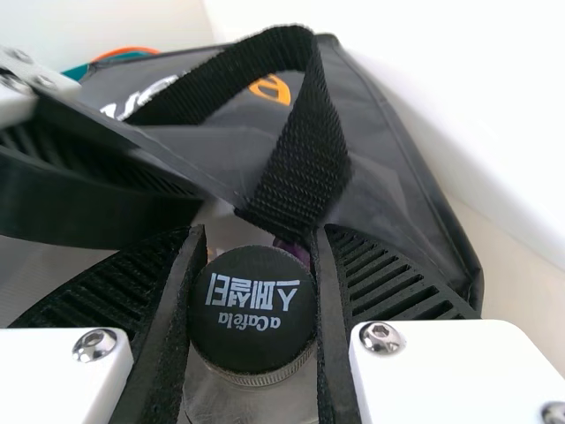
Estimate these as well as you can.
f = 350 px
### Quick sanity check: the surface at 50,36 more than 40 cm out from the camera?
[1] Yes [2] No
1

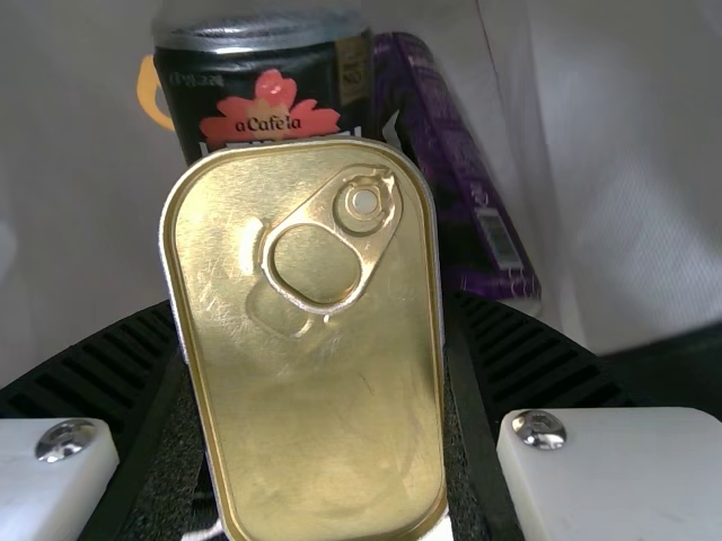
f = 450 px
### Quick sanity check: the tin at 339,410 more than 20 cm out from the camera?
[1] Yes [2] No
2

